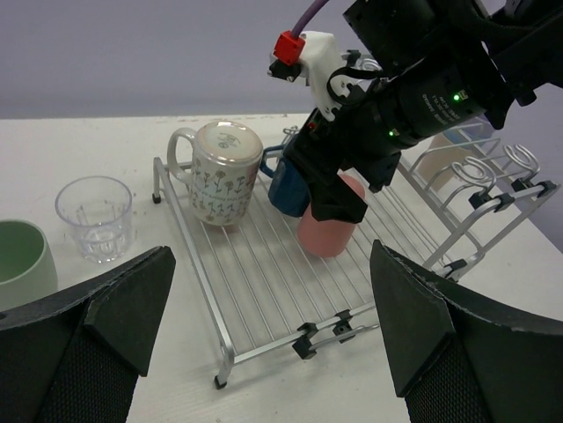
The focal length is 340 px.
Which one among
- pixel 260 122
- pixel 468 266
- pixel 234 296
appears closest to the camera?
pixel 234 296

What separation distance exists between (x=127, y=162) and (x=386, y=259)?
55.6cm

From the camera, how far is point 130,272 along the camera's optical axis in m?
0.11

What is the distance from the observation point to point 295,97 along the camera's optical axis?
2.670 ft

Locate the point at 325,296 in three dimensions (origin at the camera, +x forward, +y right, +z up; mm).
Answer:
(502, 57, -120)

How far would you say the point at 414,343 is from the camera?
0.318ft

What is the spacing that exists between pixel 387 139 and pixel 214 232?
12.81 inches

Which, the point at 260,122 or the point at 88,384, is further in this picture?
the point at 260,122

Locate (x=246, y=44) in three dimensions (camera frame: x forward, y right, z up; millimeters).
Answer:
(672, -79, 334)

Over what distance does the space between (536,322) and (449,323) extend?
1.7 centimetres

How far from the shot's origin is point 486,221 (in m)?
0.71

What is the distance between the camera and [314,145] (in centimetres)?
30.4

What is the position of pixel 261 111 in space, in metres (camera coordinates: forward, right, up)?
(0.806, -0.060, 0.241)

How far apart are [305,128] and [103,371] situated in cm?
25.0

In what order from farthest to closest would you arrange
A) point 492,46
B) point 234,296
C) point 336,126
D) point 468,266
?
point 468,266, point 234,296, point 336,126, point 492,46

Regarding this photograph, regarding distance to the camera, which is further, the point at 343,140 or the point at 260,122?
the point at 260,122

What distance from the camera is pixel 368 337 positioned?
1.573ft

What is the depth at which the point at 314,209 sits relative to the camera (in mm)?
374

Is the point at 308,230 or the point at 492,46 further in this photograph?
the point at 308,230

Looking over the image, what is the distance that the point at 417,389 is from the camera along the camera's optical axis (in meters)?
0.10

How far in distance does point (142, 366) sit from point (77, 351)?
0.04 m

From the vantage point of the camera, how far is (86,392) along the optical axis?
0.281ft

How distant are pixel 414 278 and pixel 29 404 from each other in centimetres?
9.9
